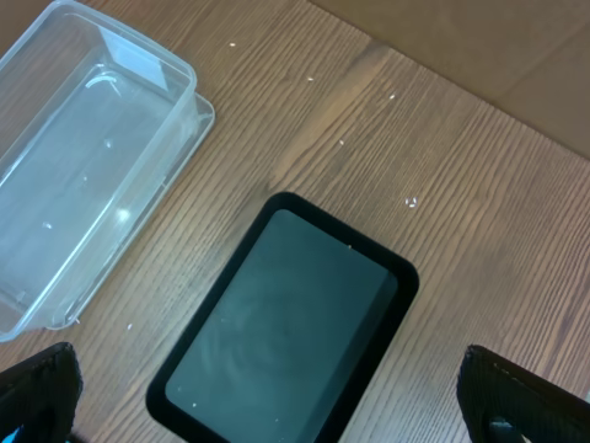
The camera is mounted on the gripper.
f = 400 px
> Has point (337, 21) got more than 370 millimetres of space between it and the camera? Answer in JSON.
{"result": true}
> point (541, 399) further from lens than point (444, 53)
Answer in JSON.
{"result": false}
> What's the range from the camera to point (573, 90)? In mm, please. A rough figure will do. Answer in JSON.
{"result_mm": 444}
> the camera and point (199, 288) less than 300 millimetres apart? Answer in JSON.
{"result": false}
> I need to know if point (487, 111) is closer than 1000 millimetres to the camera. Answer in JSON.
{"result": true}
> How far into the scene is point (105, 76), counting from the camera? In mm, please. A rough figure will do. Answer in JSON.
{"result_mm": 486}
